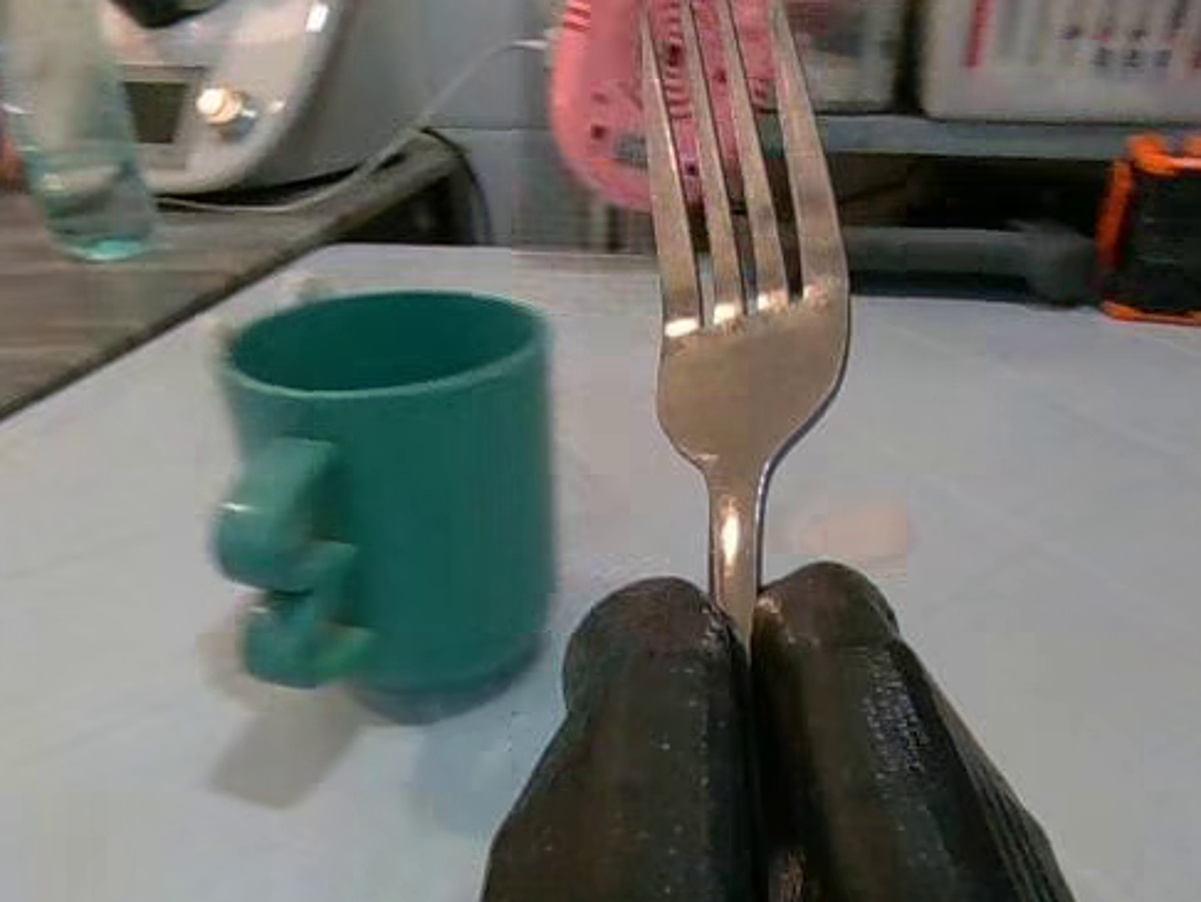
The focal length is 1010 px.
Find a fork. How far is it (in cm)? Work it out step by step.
Position in the image: (754, 344)
Edges: (664, 324), (849, 316)
Span in pixels = sqrt((849 - 664)^2 + (324 - 316)^2) = 185 px
Physical span ≈ 2.2 cm
Depth = focal length * physical span / span in pixels = 1010 * 2.2 / 185 = 12.0 cm
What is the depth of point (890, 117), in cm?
60.3
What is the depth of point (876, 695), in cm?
7.2
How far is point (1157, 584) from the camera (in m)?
0.32
